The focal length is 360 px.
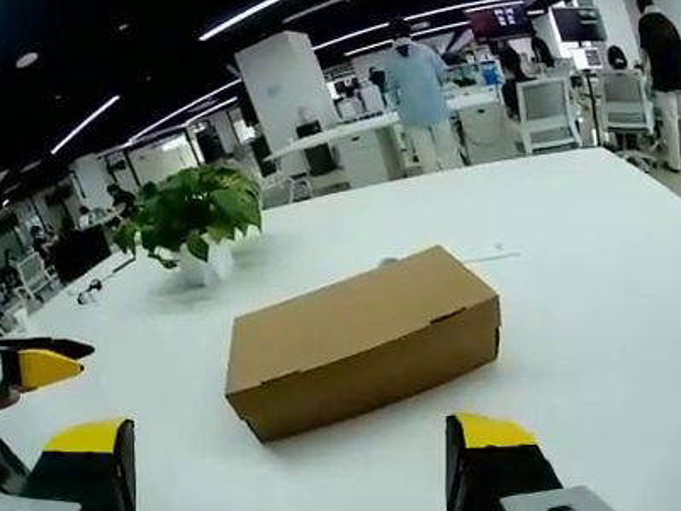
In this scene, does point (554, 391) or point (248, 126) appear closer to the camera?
point (554, 391)

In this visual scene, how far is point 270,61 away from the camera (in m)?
5.152

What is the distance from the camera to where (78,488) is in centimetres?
5.4

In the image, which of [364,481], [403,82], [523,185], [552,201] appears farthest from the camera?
[403,82]

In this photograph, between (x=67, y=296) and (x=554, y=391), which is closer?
(x=554, y=391)

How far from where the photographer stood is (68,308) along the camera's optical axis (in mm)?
1105

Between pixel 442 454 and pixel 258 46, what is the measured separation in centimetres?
612.4

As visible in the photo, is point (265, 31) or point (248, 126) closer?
point (265, 31)

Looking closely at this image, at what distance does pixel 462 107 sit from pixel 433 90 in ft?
1.203

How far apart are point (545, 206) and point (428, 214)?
28.1 cm

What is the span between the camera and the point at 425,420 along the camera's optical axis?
0.339m

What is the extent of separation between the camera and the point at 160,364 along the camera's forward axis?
57.6 centimetres

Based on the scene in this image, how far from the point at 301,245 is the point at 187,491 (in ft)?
2.181

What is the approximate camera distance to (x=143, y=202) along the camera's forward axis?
74.4 cm

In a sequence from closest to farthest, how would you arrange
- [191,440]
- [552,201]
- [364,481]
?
1. [364,481]
2. [191,440]
3. [552,201]

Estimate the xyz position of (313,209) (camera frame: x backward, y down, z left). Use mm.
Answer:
(-1169, -151, 88)

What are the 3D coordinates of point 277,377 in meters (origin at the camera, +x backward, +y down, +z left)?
(-0.329, 0.119, 0.059)

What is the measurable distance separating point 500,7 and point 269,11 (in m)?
3.187

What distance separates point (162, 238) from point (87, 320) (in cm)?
49.3

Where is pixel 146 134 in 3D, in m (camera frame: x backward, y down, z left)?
(-4.859, -1.967, 3.010)

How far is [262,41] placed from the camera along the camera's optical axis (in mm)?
4999

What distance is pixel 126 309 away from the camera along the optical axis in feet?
2.895

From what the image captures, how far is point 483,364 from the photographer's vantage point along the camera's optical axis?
37.7 cm
